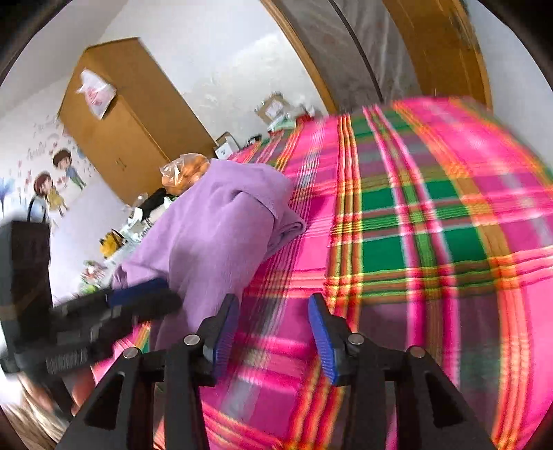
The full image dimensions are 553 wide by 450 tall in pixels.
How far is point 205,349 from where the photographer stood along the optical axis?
2.81 inches

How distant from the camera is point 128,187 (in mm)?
1421

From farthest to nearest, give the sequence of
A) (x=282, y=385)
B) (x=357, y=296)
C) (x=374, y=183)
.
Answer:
1. (x=374, y=183)
2. (x=357, y=296)
3. (x=282, y=385)

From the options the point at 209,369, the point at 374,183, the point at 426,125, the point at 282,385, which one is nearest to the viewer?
the point at 209,369

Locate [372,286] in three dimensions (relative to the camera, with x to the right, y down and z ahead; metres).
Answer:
(0.076, 0.033, 0.149)

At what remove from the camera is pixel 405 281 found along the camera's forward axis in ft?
0.44

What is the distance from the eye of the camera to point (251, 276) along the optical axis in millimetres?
175

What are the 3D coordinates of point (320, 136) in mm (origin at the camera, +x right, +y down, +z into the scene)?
(98, -225, 401)

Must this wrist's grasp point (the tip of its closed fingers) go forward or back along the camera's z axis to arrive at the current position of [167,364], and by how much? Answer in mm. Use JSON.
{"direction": "back", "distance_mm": 70}

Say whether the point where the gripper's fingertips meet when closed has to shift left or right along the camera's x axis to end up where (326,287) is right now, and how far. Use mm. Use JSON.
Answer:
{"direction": "right", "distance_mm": 43}

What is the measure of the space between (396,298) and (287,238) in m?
0.13

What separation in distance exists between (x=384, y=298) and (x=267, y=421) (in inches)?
4.91

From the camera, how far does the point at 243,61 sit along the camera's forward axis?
1077 mm

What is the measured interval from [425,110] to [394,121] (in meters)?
0.09

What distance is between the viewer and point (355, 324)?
136mm

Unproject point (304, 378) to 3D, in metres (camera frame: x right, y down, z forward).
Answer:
(0.022, 0.095, 0.127)

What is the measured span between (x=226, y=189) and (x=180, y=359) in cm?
16.3

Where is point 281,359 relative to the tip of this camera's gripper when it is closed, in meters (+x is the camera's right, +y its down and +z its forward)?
(0.005, 0.052, 0.016)

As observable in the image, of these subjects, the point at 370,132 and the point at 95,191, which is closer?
the point at 370,132

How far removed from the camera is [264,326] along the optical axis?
175 millimetres

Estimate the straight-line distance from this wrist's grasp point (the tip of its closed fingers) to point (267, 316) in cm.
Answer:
5.8

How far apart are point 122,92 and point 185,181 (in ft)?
2.73

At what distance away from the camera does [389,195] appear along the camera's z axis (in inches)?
7.86

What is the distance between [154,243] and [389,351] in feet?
1.03

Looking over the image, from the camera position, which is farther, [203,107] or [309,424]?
[203,107]

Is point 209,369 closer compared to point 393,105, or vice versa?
point 209,369

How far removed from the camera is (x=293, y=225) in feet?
0.75
